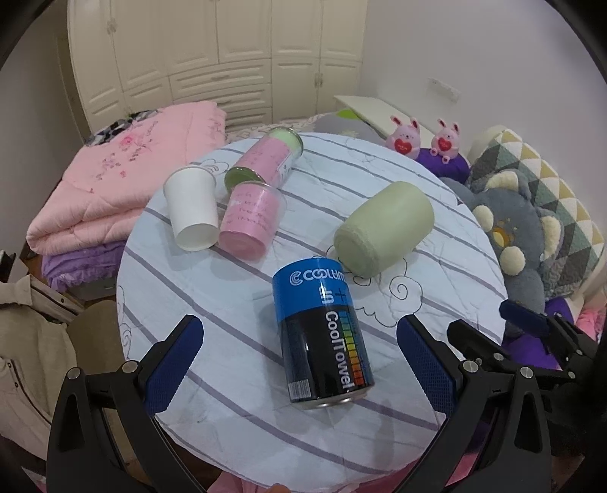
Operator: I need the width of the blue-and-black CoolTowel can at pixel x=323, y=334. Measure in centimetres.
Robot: I'd put it at 5.9 centimetres.
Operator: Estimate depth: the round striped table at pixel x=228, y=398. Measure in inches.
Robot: Maybe 6.5 inches.
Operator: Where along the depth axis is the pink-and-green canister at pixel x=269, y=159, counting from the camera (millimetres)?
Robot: 282 millimetres or so.
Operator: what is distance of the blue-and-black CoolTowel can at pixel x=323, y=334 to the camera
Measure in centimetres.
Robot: 15.0 centimetres.
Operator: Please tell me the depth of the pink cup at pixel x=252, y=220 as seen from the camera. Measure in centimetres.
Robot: The depth is 22.7 centimetres.
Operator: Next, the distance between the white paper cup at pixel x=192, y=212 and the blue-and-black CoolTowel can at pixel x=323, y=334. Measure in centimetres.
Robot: Just about 17.9 centimetres.
